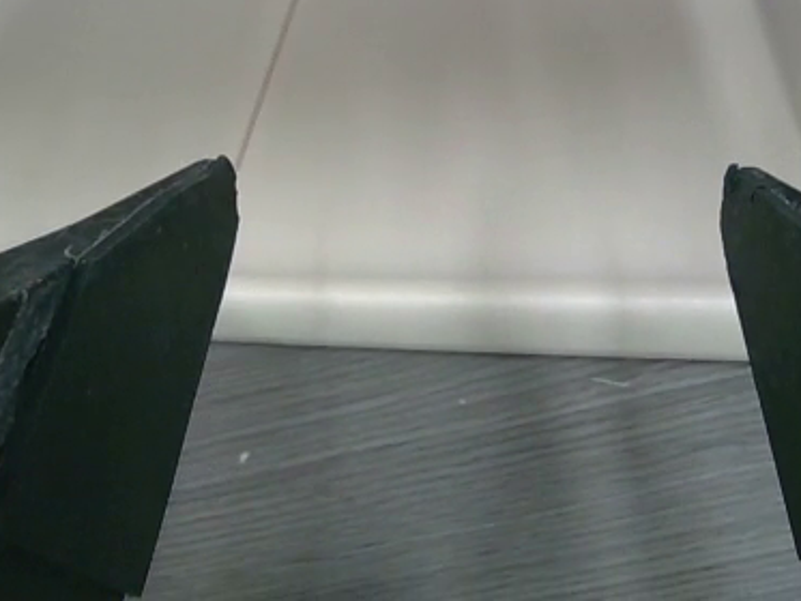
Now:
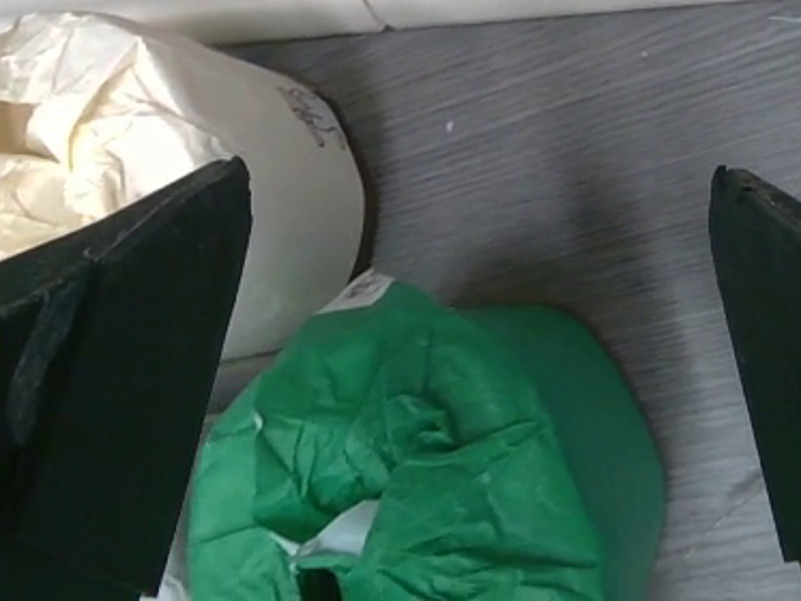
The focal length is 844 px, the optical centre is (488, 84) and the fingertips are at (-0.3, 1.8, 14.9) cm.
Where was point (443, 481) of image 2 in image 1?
out of view
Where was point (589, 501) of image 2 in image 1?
out of view
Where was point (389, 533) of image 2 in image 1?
out of view
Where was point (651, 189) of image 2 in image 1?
[446, 562]
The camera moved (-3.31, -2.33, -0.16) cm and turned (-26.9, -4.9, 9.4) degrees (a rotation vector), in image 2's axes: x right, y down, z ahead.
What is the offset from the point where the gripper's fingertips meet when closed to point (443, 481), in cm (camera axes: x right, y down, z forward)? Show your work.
Match in image 1: out of view, so can't triangulate
Depth: about 18.2 cm
Right of the camera = (x - centre x) * depth / focal length = (443 - 488) * 18.2 / 844 = -1.0 cm
Down from the camera = (y - centre y) * depth / focal length = (481 - 84) * 18.2 / 844 = 8.6 cm
From the fingertips = (right, down, depth) - fingertips = (-1.0, 8.6, 18.2) - (-0.3, 1.8, 14.9) = (-0.7, 6.8, 3.3) cm
Is that point where the fingertips would close? no
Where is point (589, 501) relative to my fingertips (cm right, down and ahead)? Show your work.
Match in image 1: out of view, so can't triangulate
Depth: about 19.0 cm
Right of the camera = (x - centre x) * depth / focal length = (589 - 488) * 19.0 / 844 = 2.3 cm
Down from the camera = (y - centre y) * depth / focal length = (501 - 84) * 19.0 / 844 = 9.4 cm
From the fingertips = (right, down, depth) - fingertips = (2.3, 9.4, 19.0) - (-0.3, 1.8, 14.9) = (2.6, 7.6, 4.1) cm
Is that point where the fingertips would close? no
